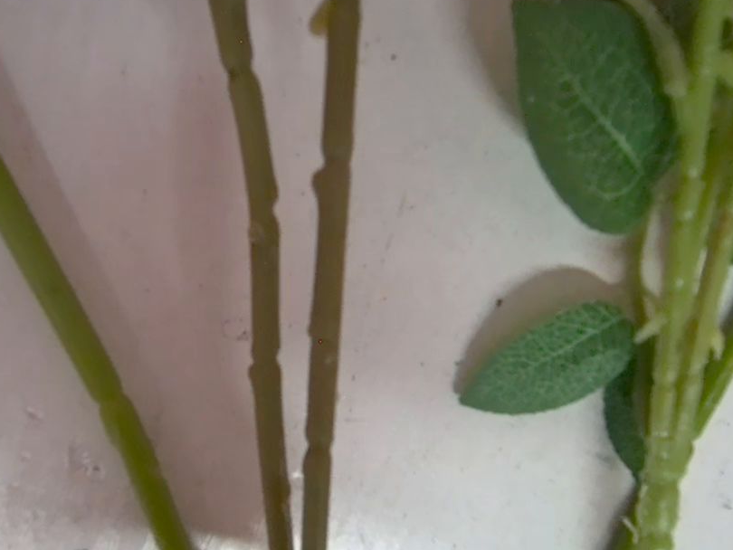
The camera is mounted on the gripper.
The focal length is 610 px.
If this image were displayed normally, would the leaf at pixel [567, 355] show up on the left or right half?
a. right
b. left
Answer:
a.
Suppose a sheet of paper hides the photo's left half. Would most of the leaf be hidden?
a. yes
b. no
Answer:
b.
